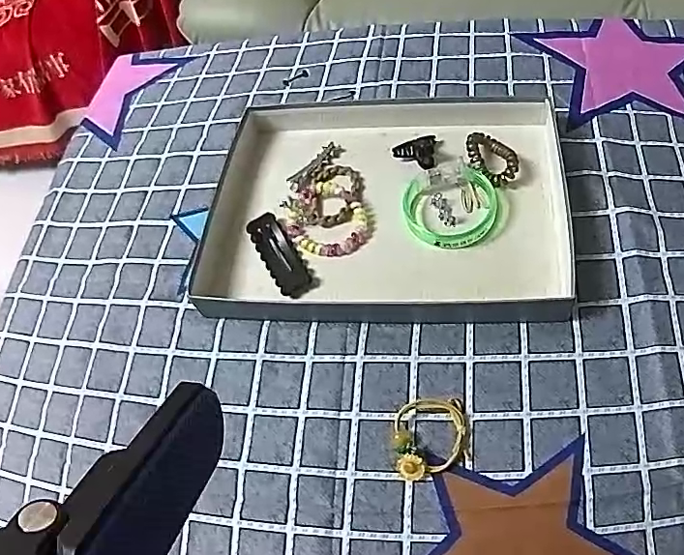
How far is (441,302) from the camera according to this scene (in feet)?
1.328

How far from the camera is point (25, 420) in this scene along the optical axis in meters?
0.459

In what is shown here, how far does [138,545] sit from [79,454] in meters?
0.399

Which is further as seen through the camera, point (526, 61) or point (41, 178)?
point (41, 178)

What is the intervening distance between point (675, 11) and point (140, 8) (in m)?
0.951

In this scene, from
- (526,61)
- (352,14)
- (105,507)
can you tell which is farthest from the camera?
(352,14)

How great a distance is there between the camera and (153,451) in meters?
0.099

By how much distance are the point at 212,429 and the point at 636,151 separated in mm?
487

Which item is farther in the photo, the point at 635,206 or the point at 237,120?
the point at 237,120

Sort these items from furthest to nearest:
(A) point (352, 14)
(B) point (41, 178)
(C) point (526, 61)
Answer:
1. (B) point (41, 178)
2. (A) point (352, 14)
3. (C) point (526, 61)

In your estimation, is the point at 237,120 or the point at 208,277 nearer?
the point at 208,277

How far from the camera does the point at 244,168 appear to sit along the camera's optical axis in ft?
1.792

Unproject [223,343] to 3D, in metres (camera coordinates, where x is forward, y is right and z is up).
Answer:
(0.462, -0.094, -0.052)

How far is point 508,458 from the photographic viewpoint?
14.61 inches

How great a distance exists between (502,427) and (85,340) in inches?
13.85

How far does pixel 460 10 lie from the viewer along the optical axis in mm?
784

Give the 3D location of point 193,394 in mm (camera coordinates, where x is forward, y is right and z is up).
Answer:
(115, -30, -23)

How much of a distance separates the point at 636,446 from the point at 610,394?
0.042 metres

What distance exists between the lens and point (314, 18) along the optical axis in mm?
841

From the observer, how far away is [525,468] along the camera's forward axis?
1.199ft

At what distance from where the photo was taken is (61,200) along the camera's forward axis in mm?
590

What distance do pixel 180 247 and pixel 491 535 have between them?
350 mm

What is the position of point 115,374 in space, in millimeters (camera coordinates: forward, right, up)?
(466, -190, -82)
